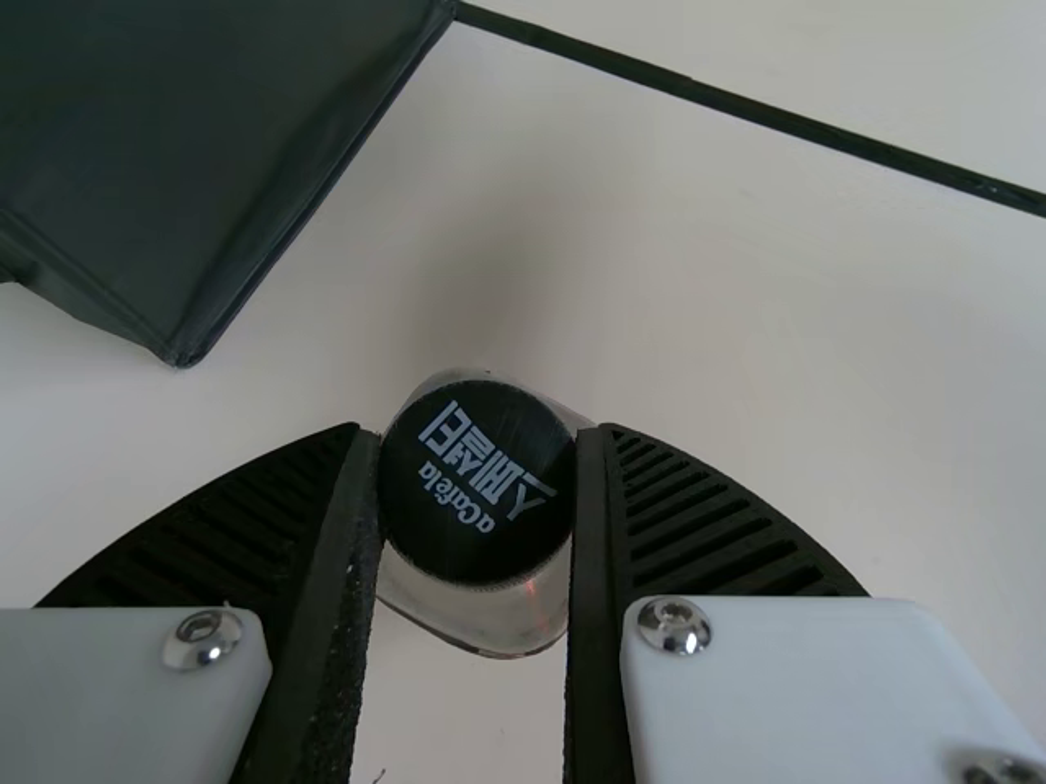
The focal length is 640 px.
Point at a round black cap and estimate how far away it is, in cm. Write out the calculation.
Location: (478, 456)
Endpoints: (476, 379), (476, 585)
Apparent span = 585 - 379 = 206 px
Real span: about 3.8 cm
Depth = focal length * real span / apparent span = 640 * 3.8 / 206 = 11.8 cm
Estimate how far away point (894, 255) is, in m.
0.340
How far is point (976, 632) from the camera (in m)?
0.271
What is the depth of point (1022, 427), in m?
0.303
